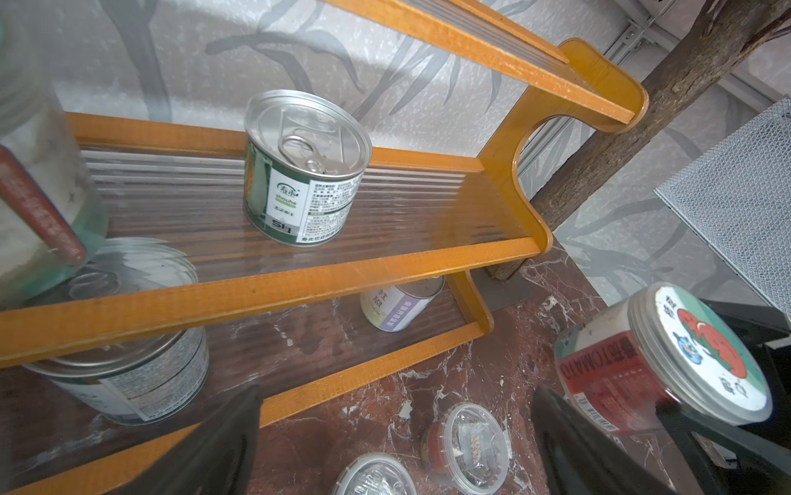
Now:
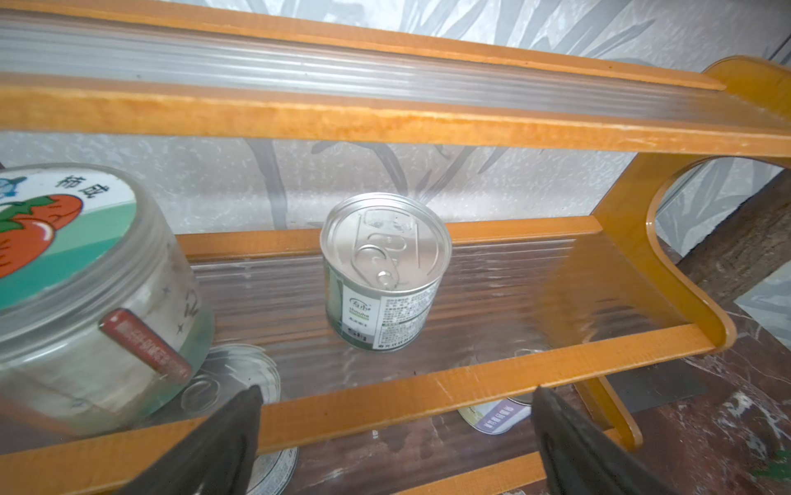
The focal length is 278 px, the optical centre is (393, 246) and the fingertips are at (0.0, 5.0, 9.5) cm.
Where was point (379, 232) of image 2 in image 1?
[304, 127]
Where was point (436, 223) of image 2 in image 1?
[357, 129]
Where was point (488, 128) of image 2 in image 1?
[414, 19]
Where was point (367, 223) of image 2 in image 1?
[292, 118]
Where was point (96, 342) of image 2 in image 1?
out of view
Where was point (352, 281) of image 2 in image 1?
[282, 163]
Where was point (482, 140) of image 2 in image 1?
[409, 29]
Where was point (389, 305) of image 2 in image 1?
[317, 191]
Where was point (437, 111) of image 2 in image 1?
out of view
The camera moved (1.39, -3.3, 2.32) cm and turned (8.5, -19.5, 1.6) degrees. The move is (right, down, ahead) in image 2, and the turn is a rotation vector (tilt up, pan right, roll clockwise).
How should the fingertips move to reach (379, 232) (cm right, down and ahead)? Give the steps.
Match in image 1: (304, 127)
Lens distortion: small, but non-square pixels can throw off triangulation
Estimated depth: about 16.3 cm
Right of the camera = (x - centre x) * depth / focal length = (379 - 393) * 16.3 / 278 = -0.8 cm
Down from the camera = (y - centre y) * depth / focal length = (232 - 246) * 16.3 / 278 = -0.8 cm
From the fingertips = (right, down, depth) - fingertips = (-0.8, -0.8, 16.3) - (0.0, 5.0, 9.5) = (-0.8, -5.8, 6.8) cm
Between the fingers? no
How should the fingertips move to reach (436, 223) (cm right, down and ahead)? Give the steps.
Match in image 1: (357, 129)
Lens distortion: small, but non-square pixels can throw off triangulation
Estimated depth: about 17.6 cm
Right of the camera = (x - centre x) * depth / focal length = (436 - 393) * 17.6 / 278 = 2.7 cm
Down from the camera = (y - centre y) * depth / focal length = (223 - 246) * 17.6 / 278 = -1.5 cm
From the fingertips = (right, down, depth) - fingertips = (2.7, -1.5, 17.6) - (0.0, 5.0, 9.5) = (2.7, -6.5, 8.1) cm
Between the fingers? no
